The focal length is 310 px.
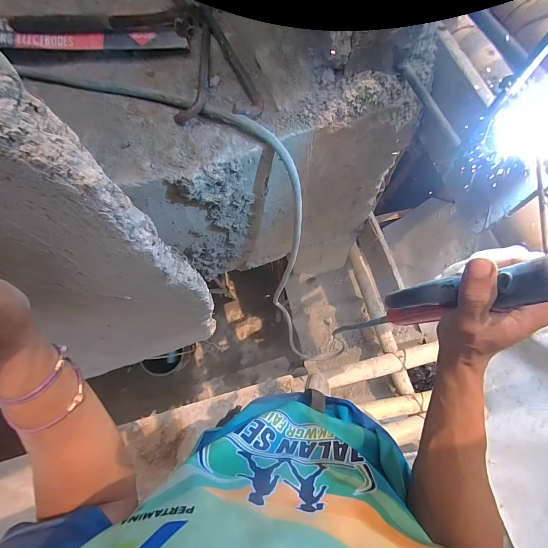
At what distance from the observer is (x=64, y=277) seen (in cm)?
23.1

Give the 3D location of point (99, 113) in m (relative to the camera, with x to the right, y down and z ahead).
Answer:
(-0.209, -0.192, 0.368)

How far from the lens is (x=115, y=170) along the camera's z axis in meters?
0.34

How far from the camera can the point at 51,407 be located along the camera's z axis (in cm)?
23.9

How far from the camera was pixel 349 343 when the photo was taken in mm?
1726

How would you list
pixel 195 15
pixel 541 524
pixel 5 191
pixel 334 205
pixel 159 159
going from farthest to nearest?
pixel 541 524 → pixel 334 205 → pixel 195 15 → pixel 159 159 → pixel 5 191

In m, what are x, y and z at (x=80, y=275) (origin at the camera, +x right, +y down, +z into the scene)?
(-0.150, 0.001, 0.239)

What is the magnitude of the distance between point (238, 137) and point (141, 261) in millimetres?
187

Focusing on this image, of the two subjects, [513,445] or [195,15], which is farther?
[513,445]

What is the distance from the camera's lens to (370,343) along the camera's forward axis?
1665mm

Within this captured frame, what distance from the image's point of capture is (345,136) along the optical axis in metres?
0.38

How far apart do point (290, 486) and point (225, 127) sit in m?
0.37

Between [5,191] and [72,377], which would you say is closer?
[5,191]

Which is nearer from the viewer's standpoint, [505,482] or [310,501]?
[310,501]

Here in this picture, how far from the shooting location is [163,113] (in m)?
0.36

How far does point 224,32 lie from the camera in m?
0.38

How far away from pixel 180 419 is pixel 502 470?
4.755 ft

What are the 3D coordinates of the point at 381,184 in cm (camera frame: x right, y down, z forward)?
(19.2, -16.0, 55.3)

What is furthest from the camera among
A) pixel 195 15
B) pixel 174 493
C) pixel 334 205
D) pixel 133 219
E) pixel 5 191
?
pixel 334 205

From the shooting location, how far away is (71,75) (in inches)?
14.87

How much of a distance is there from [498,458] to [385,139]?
164.8 cm

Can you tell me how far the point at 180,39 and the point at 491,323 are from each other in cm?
45.7

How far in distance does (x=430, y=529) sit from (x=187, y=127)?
1.589 feet
